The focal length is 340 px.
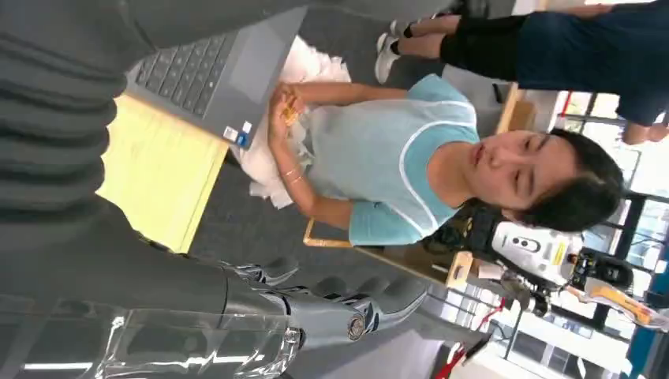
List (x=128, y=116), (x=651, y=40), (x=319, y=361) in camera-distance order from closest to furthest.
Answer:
(x=128, y=116)
(x=651, y=40)
(x=319, y=361)

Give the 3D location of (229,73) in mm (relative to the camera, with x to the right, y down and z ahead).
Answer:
(-156, -175, 502)

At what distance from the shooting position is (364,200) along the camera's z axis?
82.8 centimetres

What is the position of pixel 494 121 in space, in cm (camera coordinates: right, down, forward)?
(115.9, -51.6, 247.5)

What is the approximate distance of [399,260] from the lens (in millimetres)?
2461

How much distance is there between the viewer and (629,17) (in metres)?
1.482

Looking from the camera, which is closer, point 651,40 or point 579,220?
point 579,220

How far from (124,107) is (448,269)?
2.245m

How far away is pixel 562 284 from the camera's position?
1694mm

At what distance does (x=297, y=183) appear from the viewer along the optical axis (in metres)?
0.860

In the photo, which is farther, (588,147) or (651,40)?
(651,40)

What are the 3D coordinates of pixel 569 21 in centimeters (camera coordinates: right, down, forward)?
(110.0, -79.8, 158.2)

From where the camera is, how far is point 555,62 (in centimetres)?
162.2

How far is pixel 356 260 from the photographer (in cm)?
275.6

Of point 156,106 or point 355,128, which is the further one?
point 355,128

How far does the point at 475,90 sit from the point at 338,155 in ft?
7.043

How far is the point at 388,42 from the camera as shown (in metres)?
2.188

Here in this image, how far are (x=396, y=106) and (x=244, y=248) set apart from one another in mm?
1182

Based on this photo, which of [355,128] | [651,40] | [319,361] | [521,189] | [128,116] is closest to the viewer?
[128,116]

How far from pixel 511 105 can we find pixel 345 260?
163.9 cm

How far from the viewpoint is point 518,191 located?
1.926 ft

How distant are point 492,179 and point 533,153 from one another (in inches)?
3.04

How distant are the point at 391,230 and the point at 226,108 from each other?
0.437m
